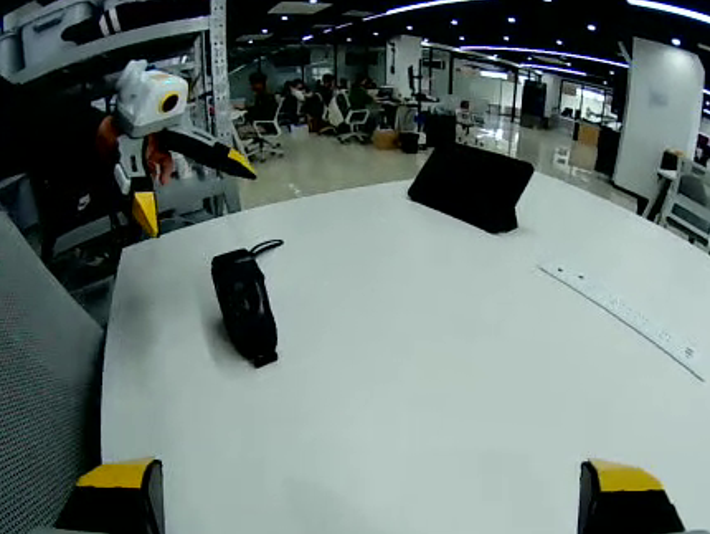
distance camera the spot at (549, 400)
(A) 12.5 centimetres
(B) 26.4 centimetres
(B)
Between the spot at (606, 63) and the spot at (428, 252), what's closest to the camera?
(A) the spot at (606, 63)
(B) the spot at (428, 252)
(B)
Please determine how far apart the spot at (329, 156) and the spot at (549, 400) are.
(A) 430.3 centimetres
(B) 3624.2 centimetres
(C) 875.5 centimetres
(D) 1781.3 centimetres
(A)
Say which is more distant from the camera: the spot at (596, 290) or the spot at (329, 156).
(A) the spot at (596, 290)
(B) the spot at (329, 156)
(B)
